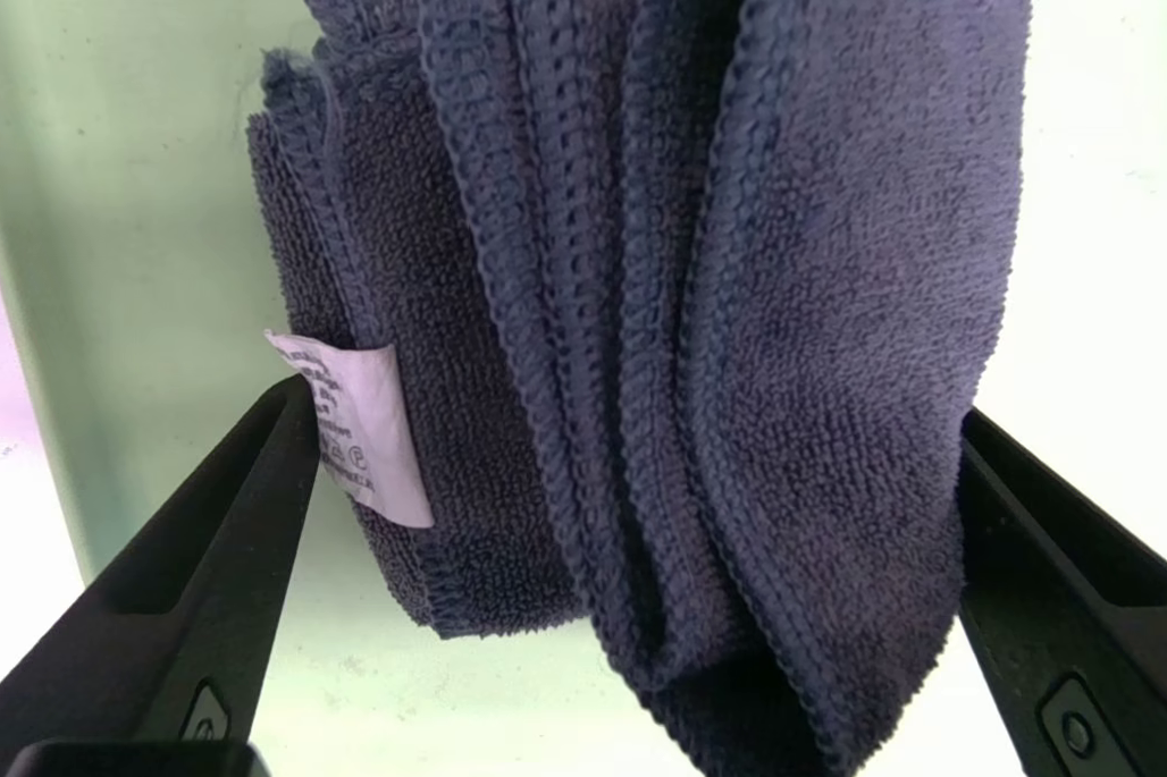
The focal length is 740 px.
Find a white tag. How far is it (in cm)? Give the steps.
Location: (371, 431)
Edge pixels: (332, 346), (417, 528)
Apparent size = √((417 − 332)² + (528 − 346)²) = 201 px
True size ≈ 2.8 cm
Depth = focal length × true size ÷ apparent size = 740 × 2.8 ÷ 201 = 10.3 cm
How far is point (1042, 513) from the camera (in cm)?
8.6
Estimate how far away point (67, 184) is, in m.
0.122
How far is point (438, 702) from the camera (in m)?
0.149
